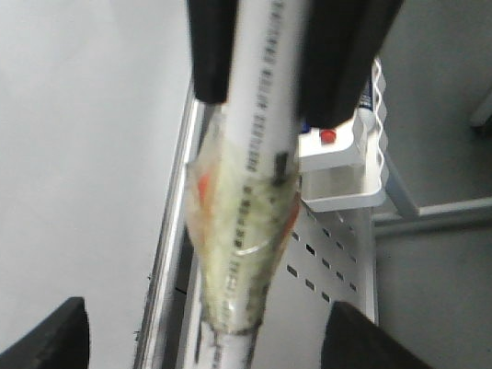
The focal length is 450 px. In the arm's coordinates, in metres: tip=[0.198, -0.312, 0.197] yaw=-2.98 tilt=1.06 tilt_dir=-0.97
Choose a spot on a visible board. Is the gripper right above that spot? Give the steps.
Visible board: pixel (33, 165)
Going straight down, the gripper lands at: (206, 331)
Error right in the picture ≈ -0.104 m
Error up in the picture ≈ 0.097 m
Picture right, in the arm's axes = (cos(yaw), sin(yaw)) = (cos(-2.98), sin(-2.98)) = (-0.987, -0.161)
Picture up, in the arm's axes = (-sin(yaw), cos(yaw)) = (0.161, -0.987)
Move = error right × picture right + error up × picture up = -0.104 × (-0.987, -0.161) + 0.097 × (0.161, -0.987) = (0.118, -0.079) m
Target = tip + move = (0.198, -0.312) + (0.118, -0.079) = (0.316, -0.391) m
Length of the move = √(0.118² + (-0.079)²) = 0.142 m
Lined up (within 0.02 m)? 0.142 ≥ 0.02, so no
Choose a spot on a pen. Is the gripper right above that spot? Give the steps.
Pen: pixel (248, 222)
Going straight down, the gripper lands at: (206, 331)
Error right in the picture ≈ 0.028 m
Error up in the picture ≈ 0.012 m
Picture right, in the arm's axes = (cos(yaw), sin(yaw)) = (cos(-2.98), sin(-2.98)) = (-0.987, -0.161)
Picture up, in the arm's axes = (-sin(yaw), cos(yaw)) = (0.161, -0.987)
Move = error right × picture right + error up × picture up = 0.028 × (-0.987, -0.161) + 0.012 × (0.161, -0.987) = (-0.026, -0.016) m
Target = tip + move = (0.198, -0.312) + (-0.026, -0.016) = (0.172, -0.328) m
Length of the move = √((-0.026)² + (-0.016)²) = 0.031 m
Lined up (within 0.02 m)? 0.031 ≥ 0.02, so no
